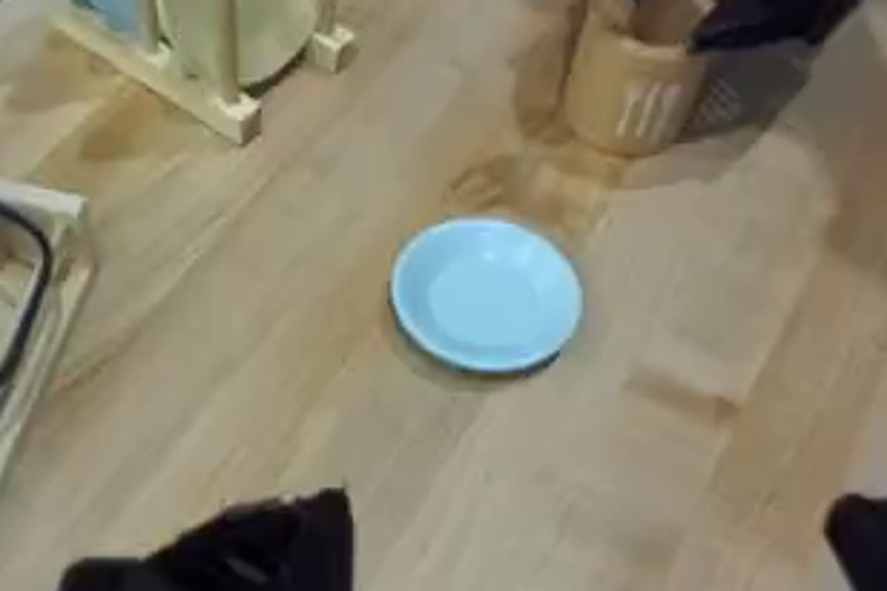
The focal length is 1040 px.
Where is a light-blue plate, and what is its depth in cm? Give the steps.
Location: (483, 276)
Endpoints: (391, 295), (581, 295)
Span in the image = 581 - 391 = 190 px
True span ≈ 7.9 cm
Distance = focal length * true span / span in the image = 1040 * 7.9 / 190 = 43.2 cm
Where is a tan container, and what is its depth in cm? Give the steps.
Location: (635, 70)
Endpoints: (578, 50), (700, 81)
Span in the image = sqrt((700 - 578)^2 + (81 - 50)^2) = 126 px
True span ≈ 5.6 cm
Distance = focal length * true span / span in the image = 1040 * 5.6 / 126 = 46.2 cm
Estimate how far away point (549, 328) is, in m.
0.431
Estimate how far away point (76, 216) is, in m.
0.402
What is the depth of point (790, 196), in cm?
48.9
